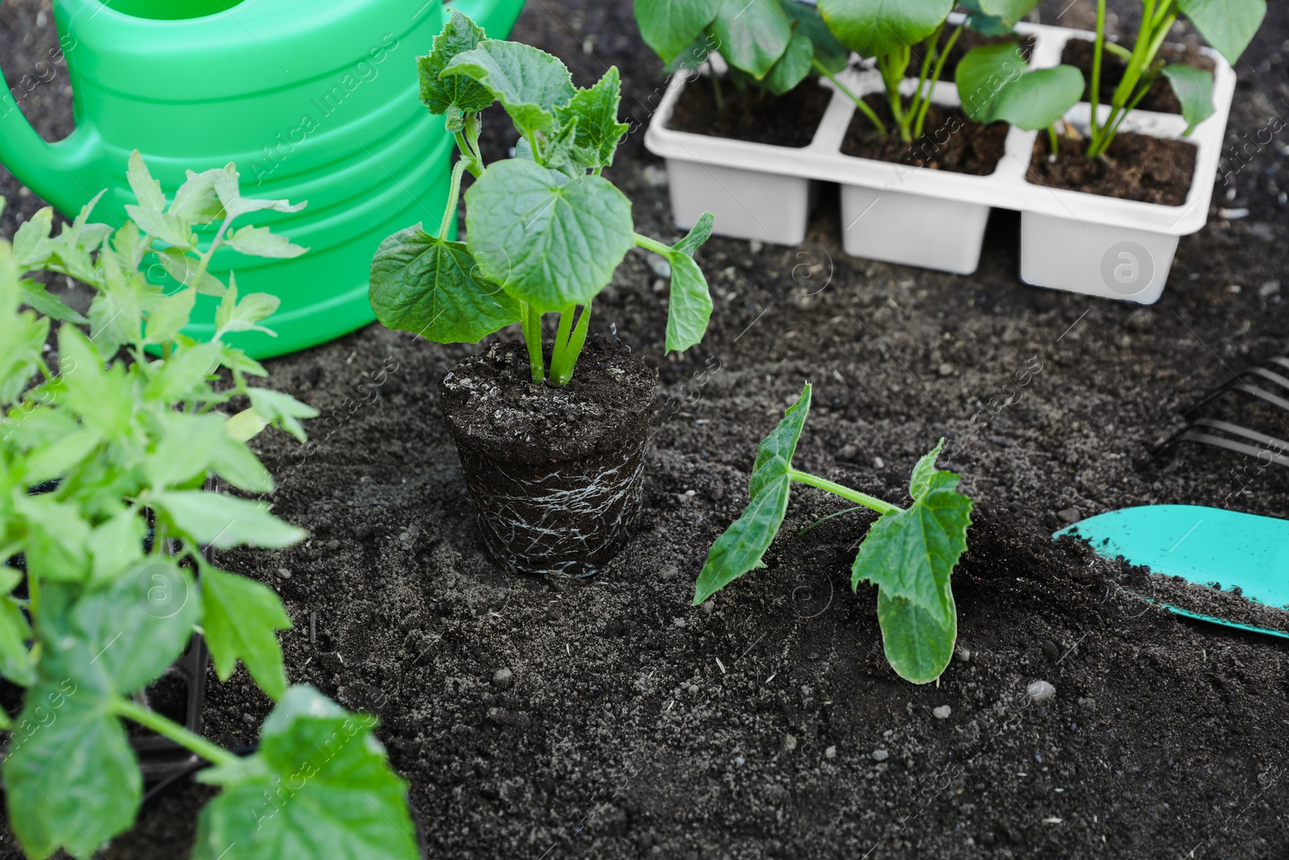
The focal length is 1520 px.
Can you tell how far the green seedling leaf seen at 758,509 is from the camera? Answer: I'd say 37.2 cm.
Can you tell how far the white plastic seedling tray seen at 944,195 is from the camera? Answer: I'd say 49.5 cm.
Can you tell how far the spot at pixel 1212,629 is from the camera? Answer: I'd say 40.5 cm.
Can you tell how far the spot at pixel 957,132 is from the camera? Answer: I'd say 52.3 cm.
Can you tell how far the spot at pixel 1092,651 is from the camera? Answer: I'd say 39.2 cm.
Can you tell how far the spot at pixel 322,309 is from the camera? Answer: I'd say 48.2 cm.
